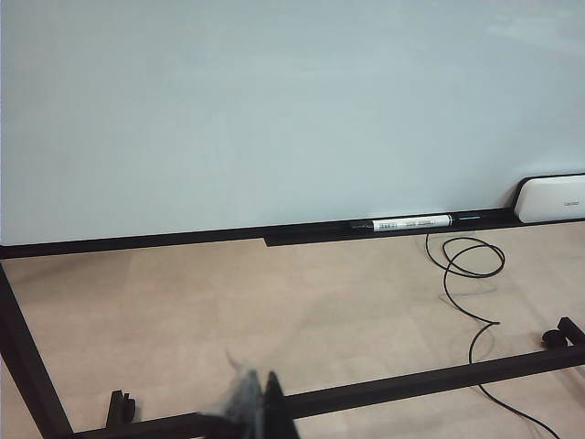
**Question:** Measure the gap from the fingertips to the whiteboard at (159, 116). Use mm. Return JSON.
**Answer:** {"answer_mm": 376}

